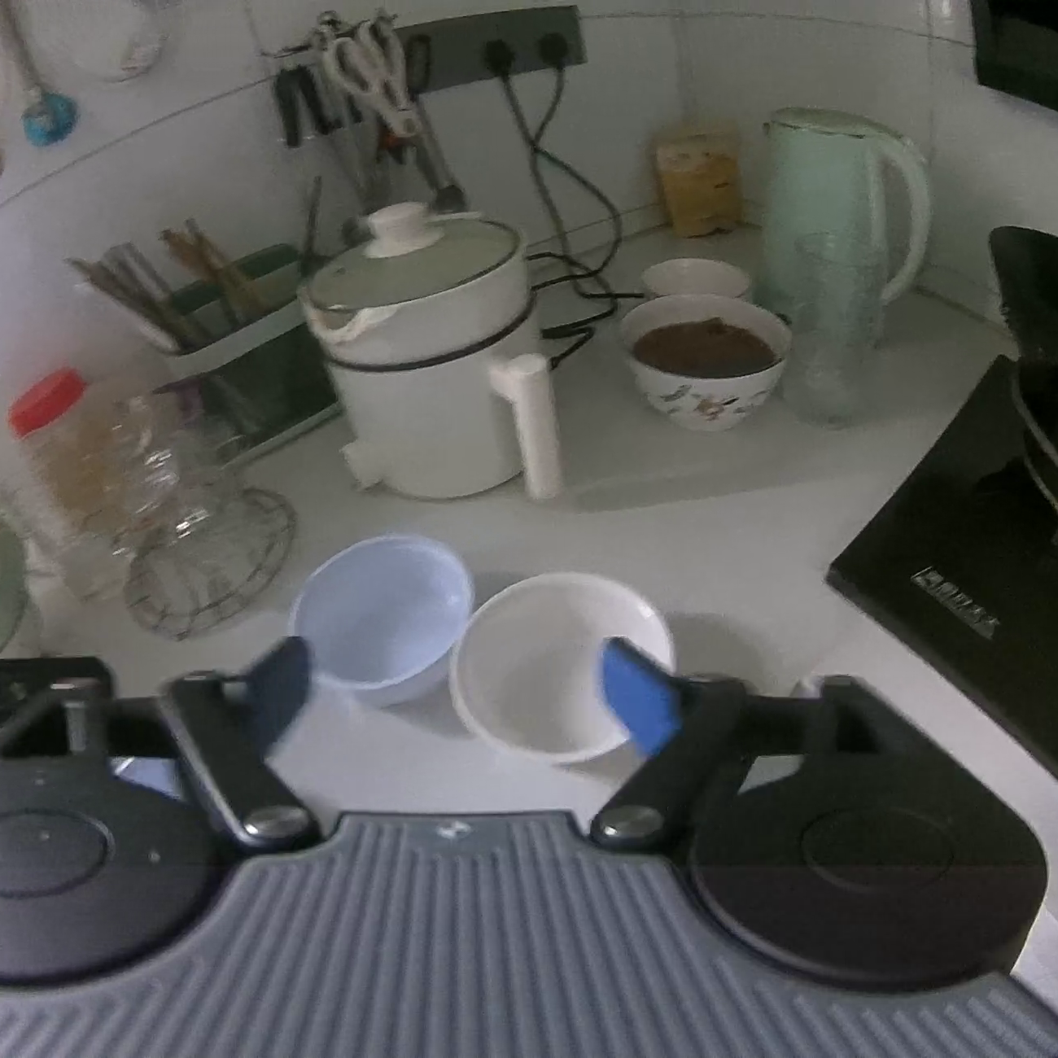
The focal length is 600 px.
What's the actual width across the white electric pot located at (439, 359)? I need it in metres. Probably around 0.155 metres.
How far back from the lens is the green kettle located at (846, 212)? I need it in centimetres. About 42.9 centimetres from the camera.
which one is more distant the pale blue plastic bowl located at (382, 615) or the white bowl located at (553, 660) Farther: the pale blue plastic bowl
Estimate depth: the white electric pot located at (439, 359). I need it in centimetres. 39.3 centimetres, roughly.
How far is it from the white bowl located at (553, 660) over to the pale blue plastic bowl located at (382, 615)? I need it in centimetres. The distance is about 12.6 centimetres.
